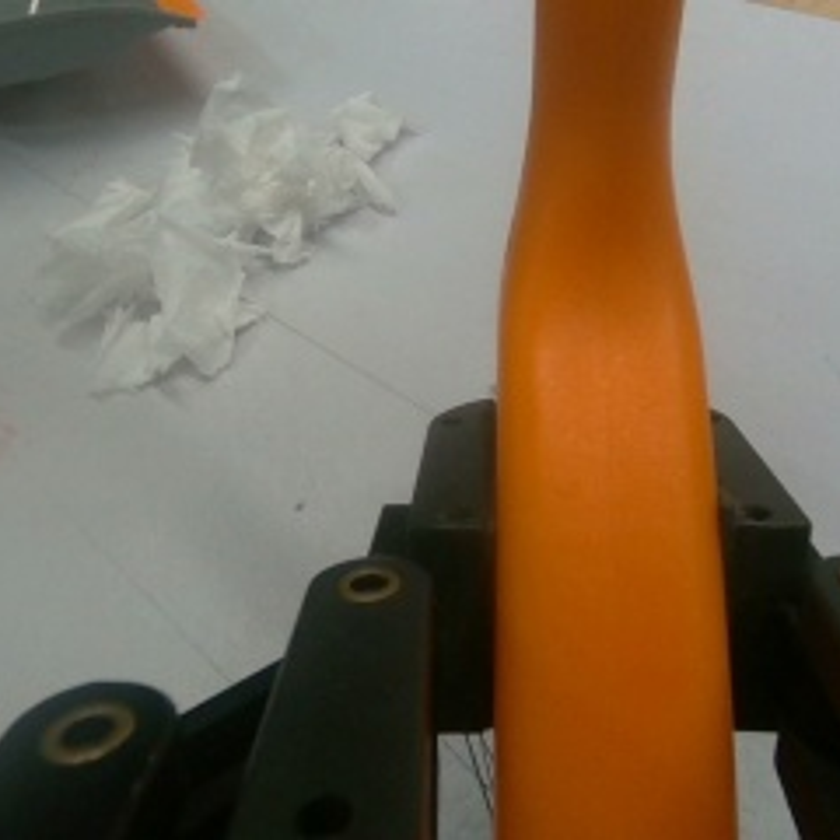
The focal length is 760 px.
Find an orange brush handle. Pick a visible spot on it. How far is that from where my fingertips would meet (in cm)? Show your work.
Where the fingertips would meet: at (566, 463), depth ≈ 11.2 cm
Orange brush handle: at (614, 645), depth ≈ 7.2 cm
Forward = object depth - fingertip depth = 7.2 - 11.2 = -4.0 cm
Right of the fingertips ≈ 0.1 cm
Down from the fingertips ≈ 1.5 cm
Total distance = √(forward² + right² + down²) = √((-4.0)² + 0.1² + 1.5²) = 4.3 cm
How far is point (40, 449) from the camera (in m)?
0.24
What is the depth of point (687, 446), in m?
0.08
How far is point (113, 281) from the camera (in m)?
0.27
